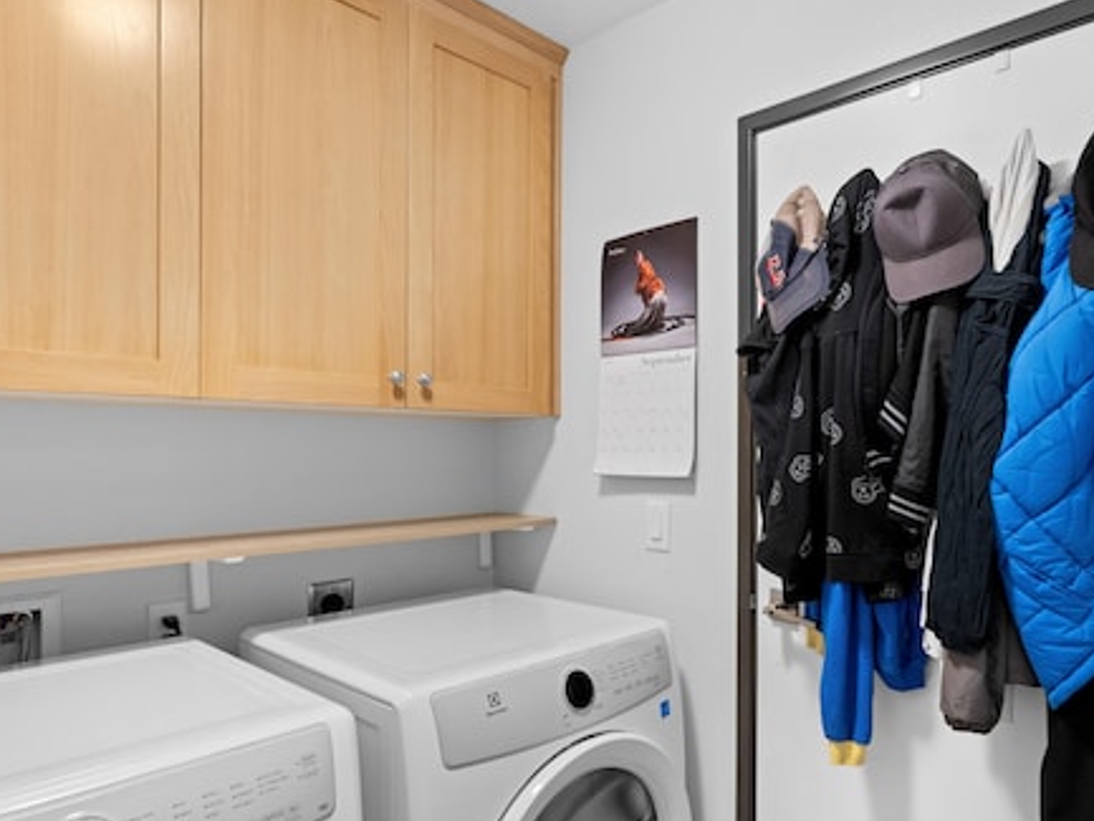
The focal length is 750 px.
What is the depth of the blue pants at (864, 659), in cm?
137.8
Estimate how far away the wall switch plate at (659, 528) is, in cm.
181.7
